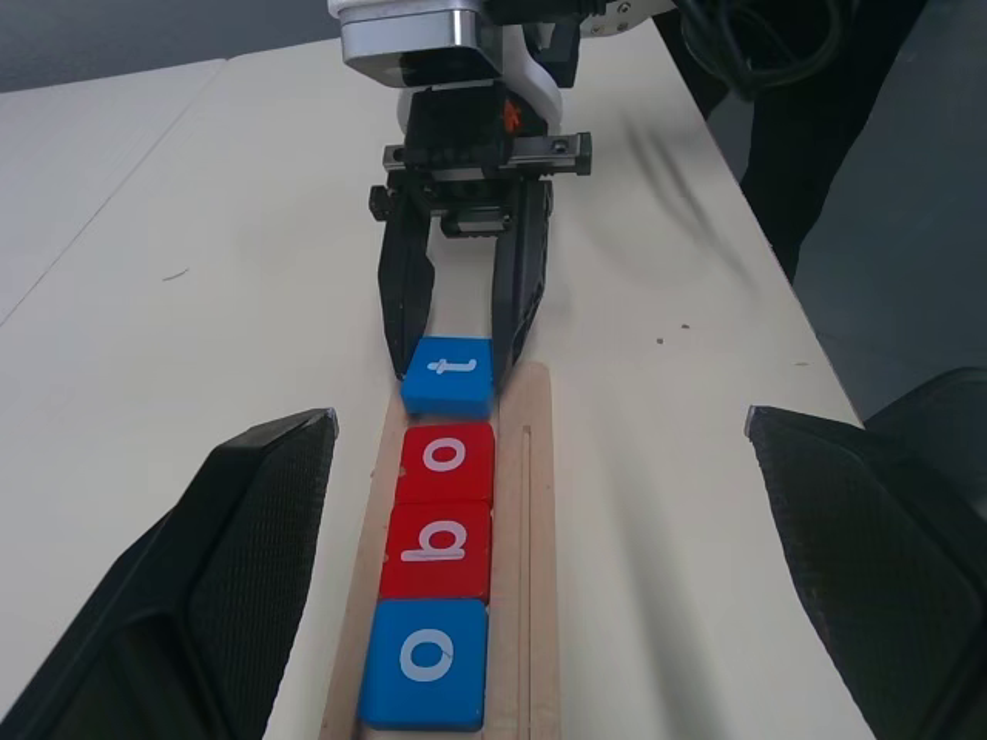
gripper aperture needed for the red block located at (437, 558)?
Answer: 3 cm
